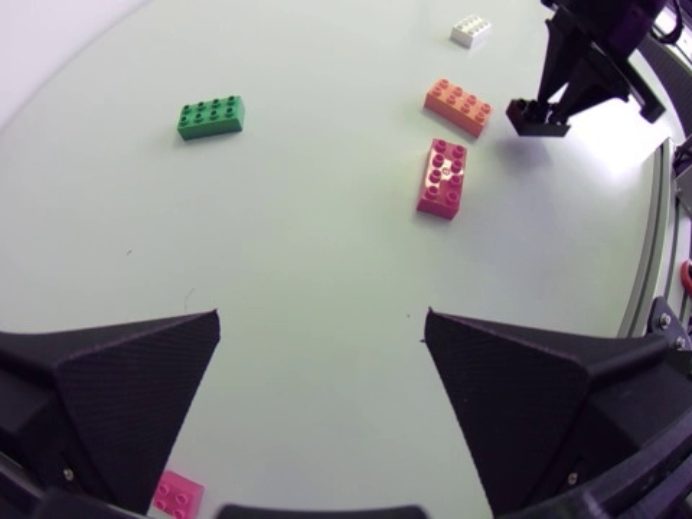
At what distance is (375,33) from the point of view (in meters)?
0.33

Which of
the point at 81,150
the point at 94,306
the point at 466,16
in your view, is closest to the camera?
the point at 94,306

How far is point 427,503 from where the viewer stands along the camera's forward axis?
0.19m

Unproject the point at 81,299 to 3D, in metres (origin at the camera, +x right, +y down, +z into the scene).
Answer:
(-0.243, 0.043, 0.229)

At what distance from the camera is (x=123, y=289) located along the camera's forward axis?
0.768ft

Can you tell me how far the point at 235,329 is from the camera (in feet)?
0.75

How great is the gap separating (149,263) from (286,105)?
19.7 cm

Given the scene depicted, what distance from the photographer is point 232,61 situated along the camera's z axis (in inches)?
12.55

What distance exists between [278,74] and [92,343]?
1.112ft

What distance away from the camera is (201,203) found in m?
0.26

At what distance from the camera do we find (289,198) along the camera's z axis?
26.1 cm

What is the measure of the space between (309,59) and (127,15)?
0.46m

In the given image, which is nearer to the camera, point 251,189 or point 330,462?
point 330,462

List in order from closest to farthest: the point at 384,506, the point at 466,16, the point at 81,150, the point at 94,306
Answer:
the point at 384,506 < the point at 94,306 < the point at 81,150 < the point at 466,16

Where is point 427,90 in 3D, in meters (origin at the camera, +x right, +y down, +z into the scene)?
(0.088, -0.174, 0.302)

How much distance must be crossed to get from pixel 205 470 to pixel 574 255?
0.35m

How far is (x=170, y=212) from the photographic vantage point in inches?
10.09

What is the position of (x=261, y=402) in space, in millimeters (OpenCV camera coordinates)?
(-58, 103, 212)

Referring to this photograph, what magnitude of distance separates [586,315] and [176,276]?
35.1cm

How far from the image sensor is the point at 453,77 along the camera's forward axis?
31.0 centimetres

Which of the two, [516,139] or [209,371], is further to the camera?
[516,139]

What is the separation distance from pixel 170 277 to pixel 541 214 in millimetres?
326
